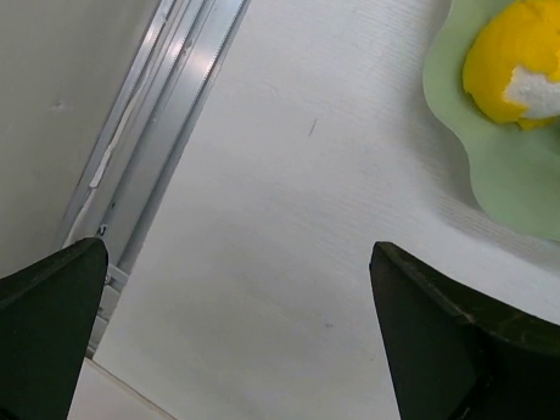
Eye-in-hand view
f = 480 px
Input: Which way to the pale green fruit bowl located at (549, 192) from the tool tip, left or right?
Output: right
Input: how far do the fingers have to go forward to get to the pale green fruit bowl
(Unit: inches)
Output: approximately 3.5 in
